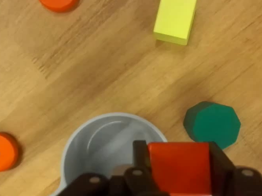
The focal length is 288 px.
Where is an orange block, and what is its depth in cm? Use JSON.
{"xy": [180, 172], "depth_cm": 15.5}
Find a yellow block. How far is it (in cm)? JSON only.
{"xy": [175, 16], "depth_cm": 23.2}
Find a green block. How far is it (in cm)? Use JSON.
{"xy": [217, 125], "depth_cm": 23.1}
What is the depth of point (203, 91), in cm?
26.8
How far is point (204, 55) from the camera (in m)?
0.263
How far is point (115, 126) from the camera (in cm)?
26.8
